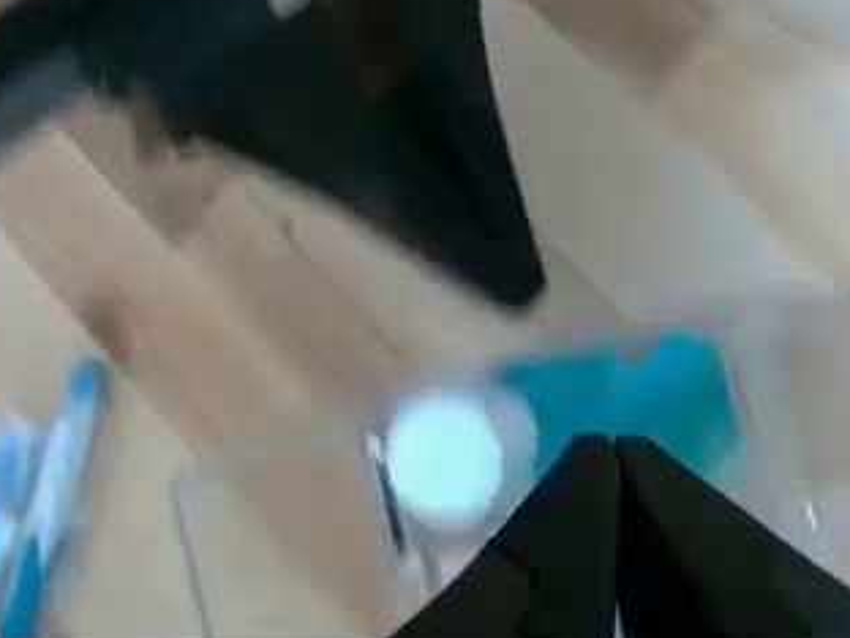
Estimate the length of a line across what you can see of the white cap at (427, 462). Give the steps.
Physical size ≈ 2.2 cm
Edge pixels: (385, 462), (505, 462)
Apparent size = 505 − 385 = 120 px
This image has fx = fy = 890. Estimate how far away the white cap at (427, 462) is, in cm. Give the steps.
Depth = focal length × physical size / apparent size = 890 × 2.2 / 120 = 16.3 cm
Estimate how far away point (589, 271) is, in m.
0.24
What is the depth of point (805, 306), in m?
0.23
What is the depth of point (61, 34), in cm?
13.4
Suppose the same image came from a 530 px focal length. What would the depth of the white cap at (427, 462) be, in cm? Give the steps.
Depth = focal length × physical size / apparent size = 530 × 2.2 / 120 = 9.7 cm
